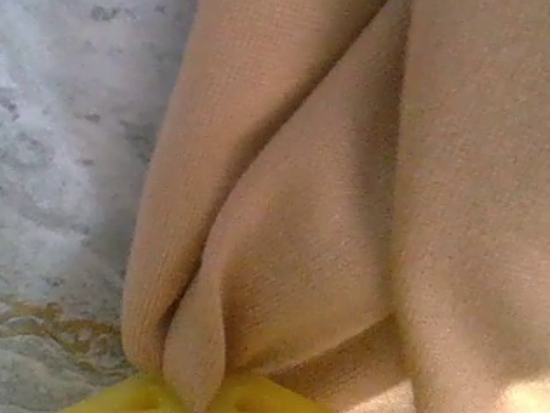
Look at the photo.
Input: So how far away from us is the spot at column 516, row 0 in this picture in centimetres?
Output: 6.8 cm
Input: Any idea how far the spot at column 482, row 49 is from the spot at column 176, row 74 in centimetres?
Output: 3.1 cm
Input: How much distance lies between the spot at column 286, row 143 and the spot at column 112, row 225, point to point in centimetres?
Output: 2.2 cm
